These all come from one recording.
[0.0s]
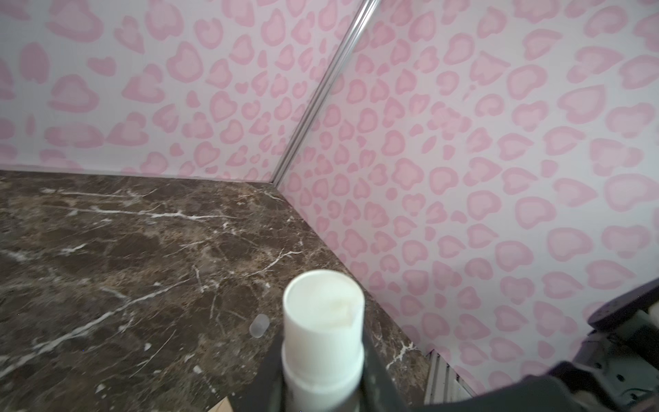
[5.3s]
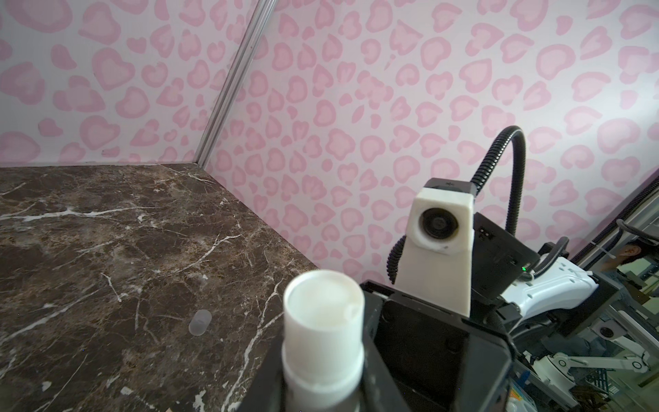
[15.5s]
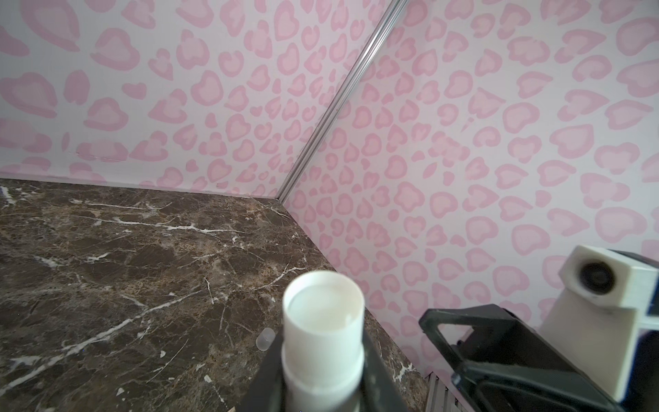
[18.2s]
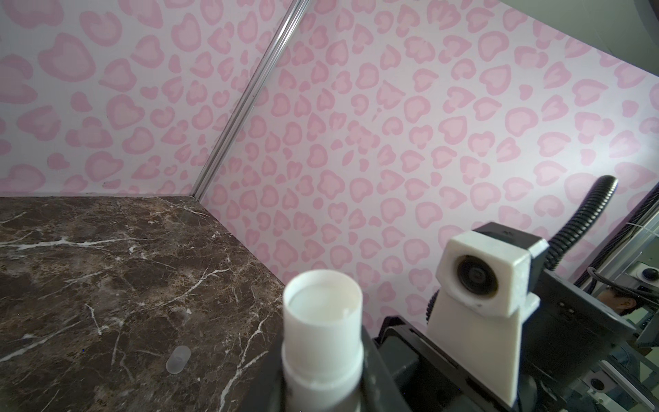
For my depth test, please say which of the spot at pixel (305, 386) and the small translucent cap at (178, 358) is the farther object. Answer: small translucent cap at (178, 358)
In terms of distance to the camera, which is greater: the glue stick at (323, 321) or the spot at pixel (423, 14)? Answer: spot at pixel (423, 14)
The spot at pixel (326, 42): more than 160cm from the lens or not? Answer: nope
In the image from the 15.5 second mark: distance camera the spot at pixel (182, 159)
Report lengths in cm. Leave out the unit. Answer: 57.6
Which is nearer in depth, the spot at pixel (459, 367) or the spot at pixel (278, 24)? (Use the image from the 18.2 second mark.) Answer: spot at pixel (459, 367)
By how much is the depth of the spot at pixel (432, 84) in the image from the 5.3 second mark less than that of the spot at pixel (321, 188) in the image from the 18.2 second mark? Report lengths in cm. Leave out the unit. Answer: 13.7
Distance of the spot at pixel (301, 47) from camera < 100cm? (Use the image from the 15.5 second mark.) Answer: yep
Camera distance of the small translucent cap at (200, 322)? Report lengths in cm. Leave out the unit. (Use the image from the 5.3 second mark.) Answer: 34.1
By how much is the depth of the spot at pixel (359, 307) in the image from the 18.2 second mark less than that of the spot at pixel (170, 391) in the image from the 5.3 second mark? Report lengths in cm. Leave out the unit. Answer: 21.5
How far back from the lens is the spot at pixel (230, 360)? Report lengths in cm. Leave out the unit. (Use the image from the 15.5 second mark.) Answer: 35.5
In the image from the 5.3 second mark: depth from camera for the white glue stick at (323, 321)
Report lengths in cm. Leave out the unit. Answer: 6.0
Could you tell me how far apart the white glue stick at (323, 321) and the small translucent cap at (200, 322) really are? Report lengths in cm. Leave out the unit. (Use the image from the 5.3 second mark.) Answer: 35.9
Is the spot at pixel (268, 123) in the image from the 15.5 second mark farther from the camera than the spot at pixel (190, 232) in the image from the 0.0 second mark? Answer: yep
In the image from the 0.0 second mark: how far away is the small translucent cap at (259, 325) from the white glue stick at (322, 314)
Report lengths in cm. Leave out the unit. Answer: 38.4
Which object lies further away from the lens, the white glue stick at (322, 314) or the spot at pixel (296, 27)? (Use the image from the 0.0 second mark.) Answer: spot at pixel (296, 27)
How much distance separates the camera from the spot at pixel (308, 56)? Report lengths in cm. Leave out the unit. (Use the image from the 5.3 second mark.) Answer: 66.5
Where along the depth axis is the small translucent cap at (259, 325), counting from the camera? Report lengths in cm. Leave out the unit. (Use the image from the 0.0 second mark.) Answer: 39.3
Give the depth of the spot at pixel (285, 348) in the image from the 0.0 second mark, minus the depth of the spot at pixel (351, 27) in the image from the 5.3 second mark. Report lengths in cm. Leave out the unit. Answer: -55.7
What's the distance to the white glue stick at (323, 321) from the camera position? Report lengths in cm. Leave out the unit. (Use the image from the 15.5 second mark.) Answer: 6.0
